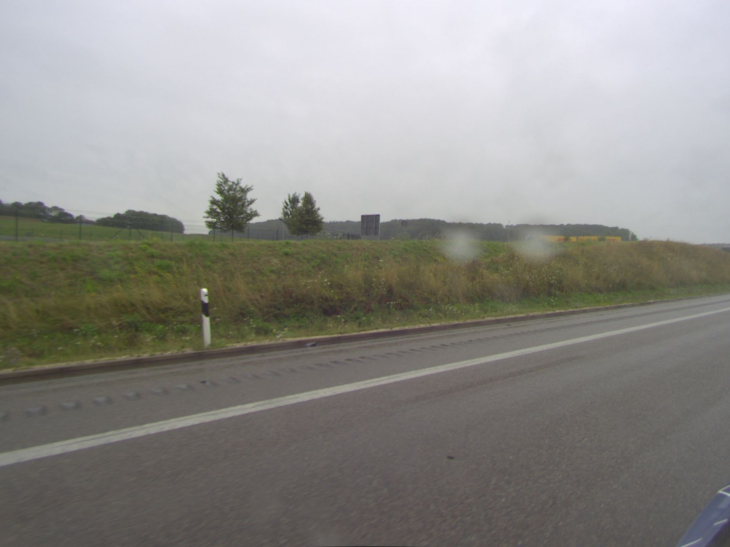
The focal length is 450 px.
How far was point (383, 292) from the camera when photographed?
14926mm

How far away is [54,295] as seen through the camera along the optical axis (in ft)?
31.0

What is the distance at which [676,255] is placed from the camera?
1740 inches

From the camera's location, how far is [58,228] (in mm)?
22957

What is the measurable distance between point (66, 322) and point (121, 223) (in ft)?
58.5

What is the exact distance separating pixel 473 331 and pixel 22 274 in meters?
10.2

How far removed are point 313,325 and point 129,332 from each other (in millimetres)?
4376

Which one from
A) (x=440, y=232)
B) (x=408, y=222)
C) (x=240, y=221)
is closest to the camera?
(x=440, y=232)

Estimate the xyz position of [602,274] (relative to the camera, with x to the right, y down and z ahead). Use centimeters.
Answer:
(1421, 3, 2692)

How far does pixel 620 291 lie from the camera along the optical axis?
26.2 meters

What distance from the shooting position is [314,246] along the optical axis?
16.3m

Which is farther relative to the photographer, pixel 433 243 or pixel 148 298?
pixel 433 243

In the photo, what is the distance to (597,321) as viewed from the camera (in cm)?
1318

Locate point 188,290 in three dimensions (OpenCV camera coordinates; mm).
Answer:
(-4375, 405, 11297)

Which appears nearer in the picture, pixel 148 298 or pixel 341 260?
pixel 148 298

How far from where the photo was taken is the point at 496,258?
71.5ft

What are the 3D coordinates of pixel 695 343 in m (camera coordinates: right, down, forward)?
(6.78, 1.38, 9.25)

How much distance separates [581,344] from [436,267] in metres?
10.0

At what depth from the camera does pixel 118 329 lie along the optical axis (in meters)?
9.57

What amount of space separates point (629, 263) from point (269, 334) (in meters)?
31.0

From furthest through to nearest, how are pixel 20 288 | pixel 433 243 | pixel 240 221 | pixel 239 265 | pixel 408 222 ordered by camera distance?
pixel 408 222 → pixel 240 221 → pixel 433 243 → pixel 239 265 → pixel 20 288

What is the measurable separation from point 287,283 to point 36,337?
20.4ft

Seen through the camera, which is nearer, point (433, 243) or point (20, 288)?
point (20, 288)
